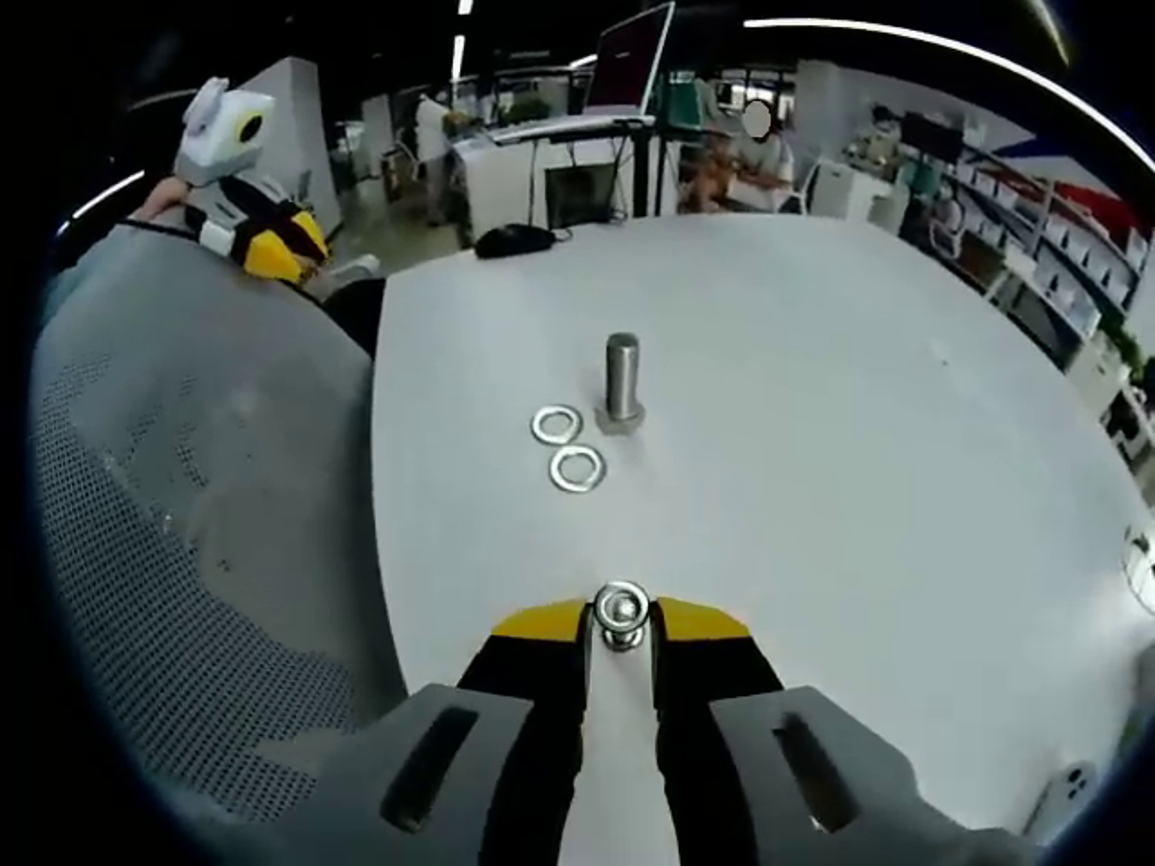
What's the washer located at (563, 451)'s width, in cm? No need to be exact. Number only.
4

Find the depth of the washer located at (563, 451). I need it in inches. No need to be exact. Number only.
10

